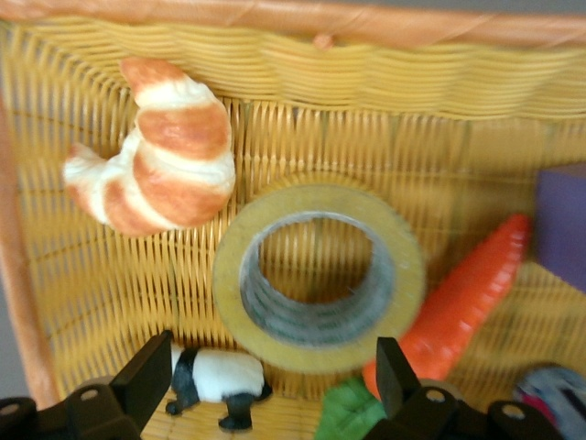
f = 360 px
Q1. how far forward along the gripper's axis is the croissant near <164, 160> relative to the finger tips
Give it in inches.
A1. 0.8 inches

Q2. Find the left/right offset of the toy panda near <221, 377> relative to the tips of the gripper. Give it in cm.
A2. Left: 4.0 centimeters

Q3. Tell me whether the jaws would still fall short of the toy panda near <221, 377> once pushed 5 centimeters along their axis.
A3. Yes

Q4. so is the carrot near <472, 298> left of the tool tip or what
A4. No

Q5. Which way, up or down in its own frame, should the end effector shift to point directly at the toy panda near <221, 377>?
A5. Down

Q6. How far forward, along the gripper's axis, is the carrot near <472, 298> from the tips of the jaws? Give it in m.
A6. 0.044 meters

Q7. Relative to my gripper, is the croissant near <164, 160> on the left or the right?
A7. Left

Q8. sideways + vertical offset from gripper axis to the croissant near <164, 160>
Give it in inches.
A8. Left: 2.2 inches / up: 3.6 inches

